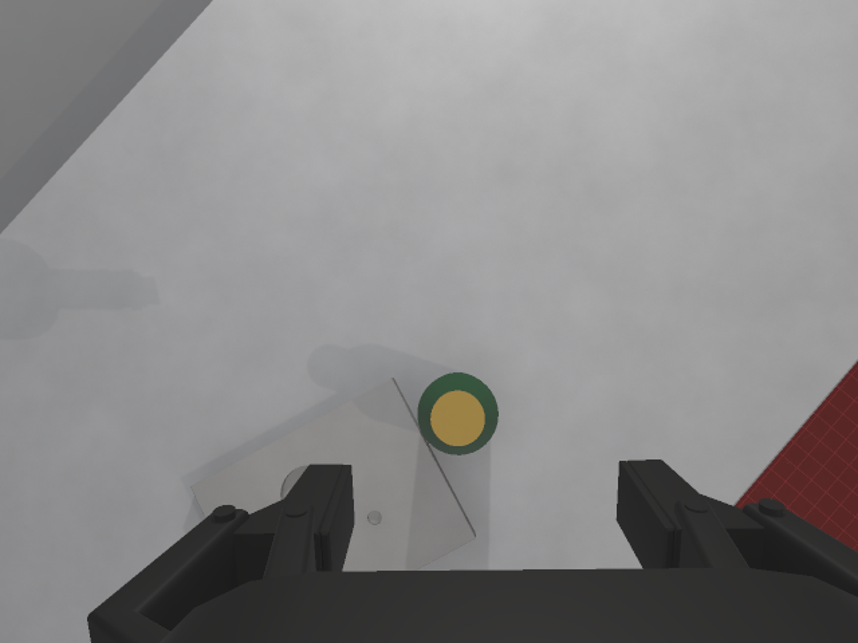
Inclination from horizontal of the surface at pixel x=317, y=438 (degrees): 0
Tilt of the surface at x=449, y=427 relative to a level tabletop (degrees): 0
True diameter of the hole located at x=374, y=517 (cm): 1.0
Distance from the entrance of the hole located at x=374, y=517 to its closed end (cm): 0.3
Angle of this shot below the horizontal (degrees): 85
